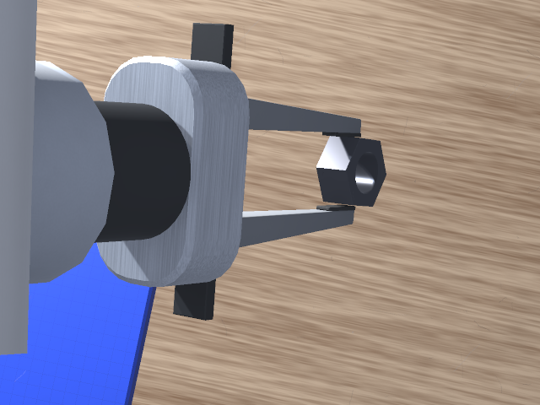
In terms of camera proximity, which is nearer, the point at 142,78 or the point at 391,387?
the point at 142,78

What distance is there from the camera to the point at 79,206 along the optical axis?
1.466 feet

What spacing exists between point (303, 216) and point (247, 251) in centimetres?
95.1

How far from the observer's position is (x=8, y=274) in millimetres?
405

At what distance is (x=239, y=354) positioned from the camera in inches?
60.95

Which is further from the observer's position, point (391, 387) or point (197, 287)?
point (391, 387)

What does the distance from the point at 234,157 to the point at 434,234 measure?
104.8cm

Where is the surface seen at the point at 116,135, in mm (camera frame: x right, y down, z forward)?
(-55, -24, 482)

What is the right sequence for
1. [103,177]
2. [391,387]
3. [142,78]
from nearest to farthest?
[103,177]
[142,78]
[391,387]

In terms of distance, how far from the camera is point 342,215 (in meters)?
0.64

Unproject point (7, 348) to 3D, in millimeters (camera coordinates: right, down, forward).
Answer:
(-78, 44, 404)

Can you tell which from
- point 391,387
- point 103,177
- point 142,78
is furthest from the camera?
point 391,387

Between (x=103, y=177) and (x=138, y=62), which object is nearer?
(x=103, y=177)

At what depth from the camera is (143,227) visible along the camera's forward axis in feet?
1.65

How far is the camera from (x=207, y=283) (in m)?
0.55

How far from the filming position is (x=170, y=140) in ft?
1.66

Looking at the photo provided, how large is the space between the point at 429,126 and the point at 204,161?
3.528 feet

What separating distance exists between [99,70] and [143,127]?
1098 millimetres

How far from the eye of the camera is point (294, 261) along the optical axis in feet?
5.11

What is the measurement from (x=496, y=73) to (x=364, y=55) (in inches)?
6.08

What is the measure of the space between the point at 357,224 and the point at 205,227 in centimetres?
104.6

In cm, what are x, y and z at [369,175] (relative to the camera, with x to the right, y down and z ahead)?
(4.8, -1.3, 65.5)

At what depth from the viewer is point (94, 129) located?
17.82 inches
